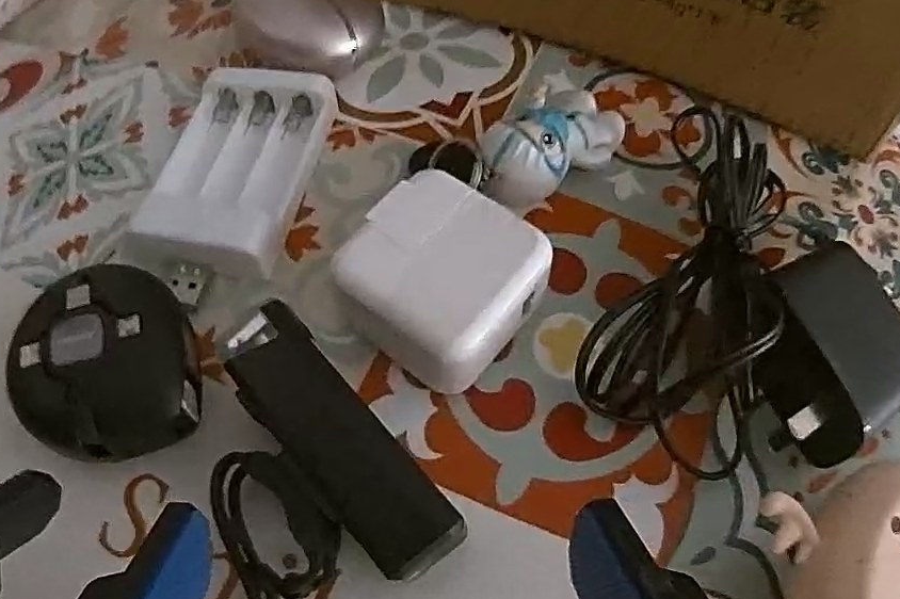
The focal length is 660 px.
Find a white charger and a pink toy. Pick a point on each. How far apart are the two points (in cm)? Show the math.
White charger: pixel (440, 274), depth ≈ 15.6 cm
Pink toy: pixel (897, 563), depth ≈ 10.8 cm
Offset across the image ≈ 12.1 cm
Depth offset = 15.6 − 10.8 = 4.8 cm
Distance = √(offset across the image² + depth offset²) = √(12.1² + 4.8²) = 13.0 cm
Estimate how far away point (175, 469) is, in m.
0.167
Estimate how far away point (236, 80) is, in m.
0.210
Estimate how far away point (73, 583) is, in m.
0.154
